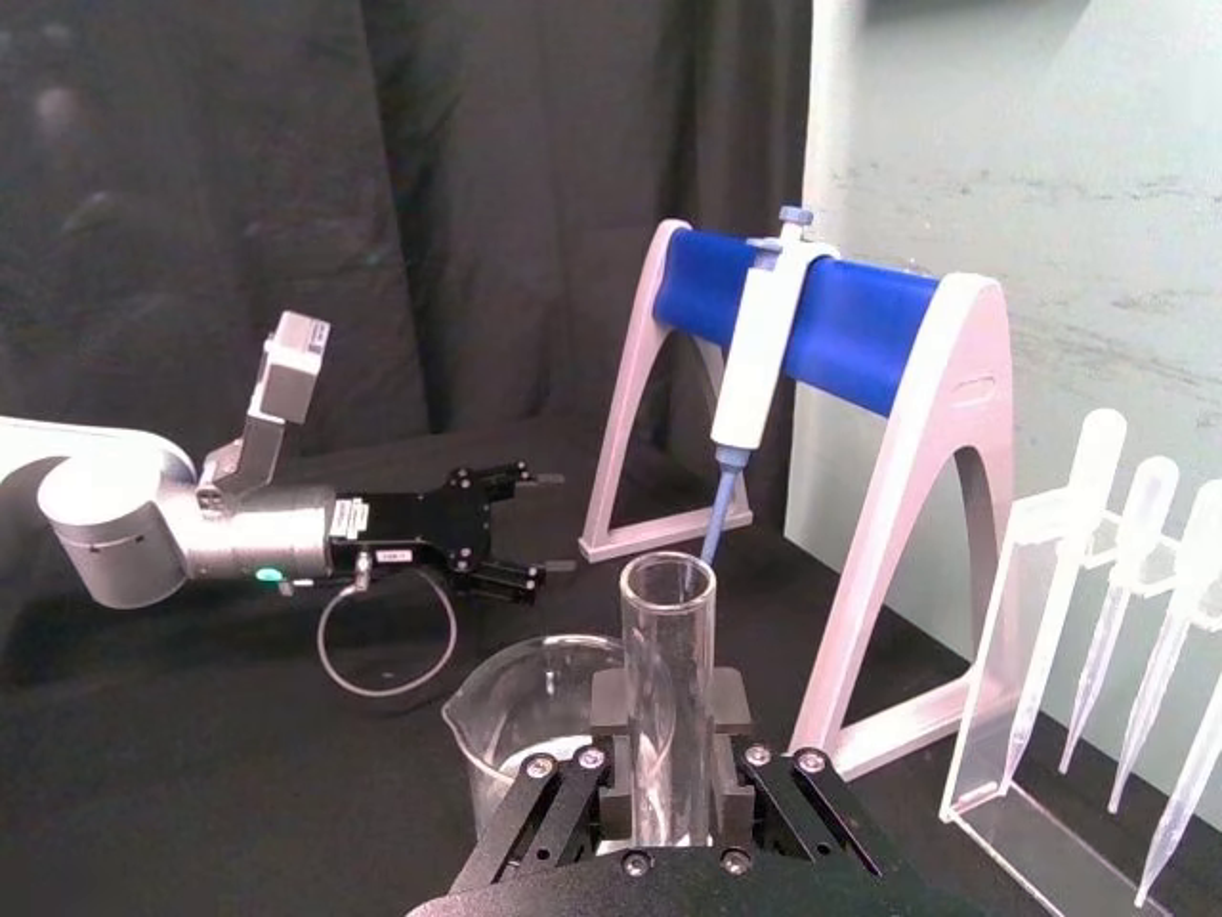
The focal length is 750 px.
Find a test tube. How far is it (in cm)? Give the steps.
Position in the image: (669, 587)
Edge pixels: (629, 699), (709, 699)
Size in the image = 709 - 629 = 80 px
True size ≈ 1.5 cm
Depth = focal length · true size / size in the image = 750 · 1.5 / 80 = 14.1 cm
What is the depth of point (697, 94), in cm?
85.8
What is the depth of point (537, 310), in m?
0.91
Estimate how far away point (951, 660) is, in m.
0.53
